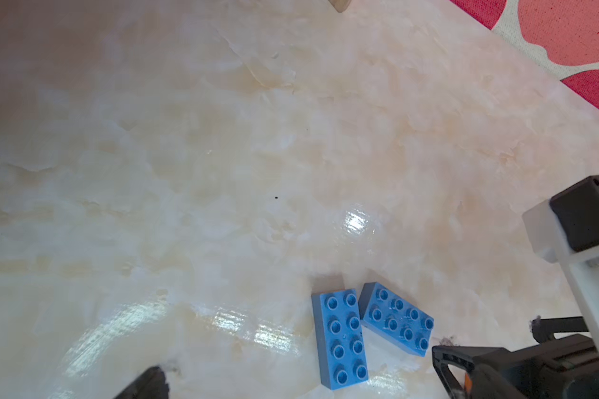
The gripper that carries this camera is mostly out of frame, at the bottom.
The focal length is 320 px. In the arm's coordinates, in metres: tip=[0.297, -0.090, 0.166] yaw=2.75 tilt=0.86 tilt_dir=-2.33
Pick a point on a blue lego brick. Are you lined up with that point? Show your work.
Blue lego brick: pixel (337, 323)
Spot straight below the gripper: (240, 339)
Error right in the picture ≈ 0.068 m
Error up in the picture ≈ 0.010 m
Picture right, in the arm's axes = (cos(yaw), sin(yaw)) = (cos(2.75), sin(2.75)) = (-0.924, 0.382)
Picture up, in the arm's axes = (-sin(yaw), cos(yaw)) = (-0.382, -0.924)
Move = error right × picture right + error up × picture up = 0.068 × (-0.924, 0.382) + 0.010 × (-0.382, -0.924) = (-0.067, 0.017) m
New position = tip + move = (0.297, -0.090) + (-0.067, 0.017) = (0.230, -0.073) m
Distance to move = √((-0.067)² + 0.017²) = 0.069 m
Lined up (within 0.02 m)? 0.069 ≥ 0.02, so no
